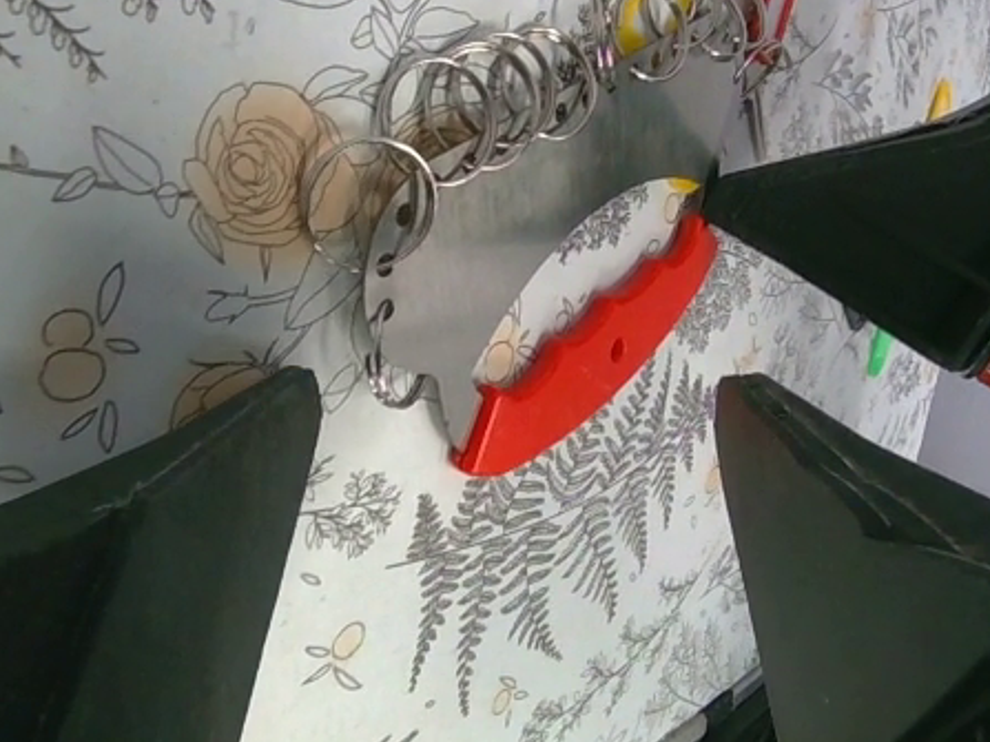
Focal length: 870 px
Operator: i need the depth for the red handle seen at column 579, row 371
Robot: Approx. 21.7 centimeters.
Operator: Which way is the red handle seen at column 579, row 371 from the fingertips, left or right, and how far?
Robot: 1.6 centimeters right.
